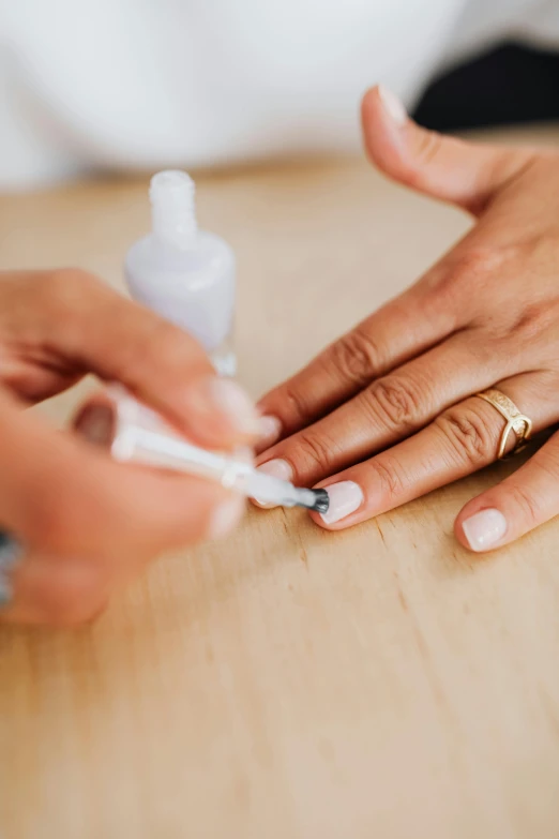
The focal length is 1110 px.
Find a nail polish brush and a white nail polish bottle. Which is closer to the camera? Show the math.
Nail polish brush: at (180, 453), depth ≈ 23.8 cm
White nail polish bottle: at (185, 270), depth ≈ 31.4 cm
Comparison: 23.8 < 31.4
Answer: nail polish brush
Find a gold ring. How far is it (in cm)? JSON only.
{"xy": [511, 419], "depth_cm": 31.1}
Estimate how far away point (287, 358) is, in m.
0.36
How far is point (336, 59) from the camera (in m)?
0.41
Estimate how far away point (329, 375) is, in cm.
33.1
